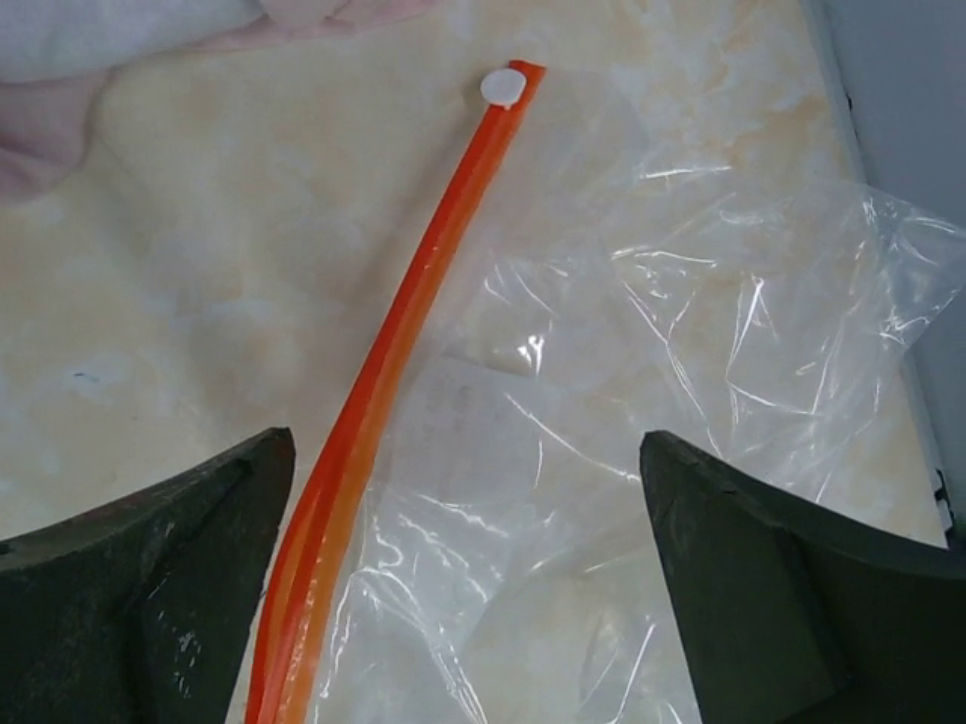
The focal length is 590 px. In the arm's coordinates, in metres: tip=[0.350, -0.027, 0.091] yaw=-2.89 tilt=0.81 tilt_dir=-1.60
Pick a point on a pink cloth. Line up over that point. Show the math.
Pink cloth: at (41, 113)
Spot straight below the gripper: (415, 400)
Offset right in the picture: about -0.106 m
Offset up in the picture: about 0.086 m
Picture right, in the arm's axes = (cos(yaw), sin(yaw)) = (cos(-2.89), sin(-2.89)) = (-0.969, -0.249)
Picture up, in the arm's axes = (-sin(yaw), cos(yaw)) = (0.249, -0.969)
Move = offset right * picture right + offset up * picture up = -0.106 * (-0.969, -0.249) + 0.086 * (0.249, -0.969) = (0.124, -0.057) m
New position = tip + move = (0.350, -0.027) + (0.124, -0.057) = (0.474, -0.084) m
Length of the move = sqrt(0.124^2 + (-0.057)^2) = 0.136 m
Lined up before moving (within 0.02 m)? 0.136 >= 0.02, so no
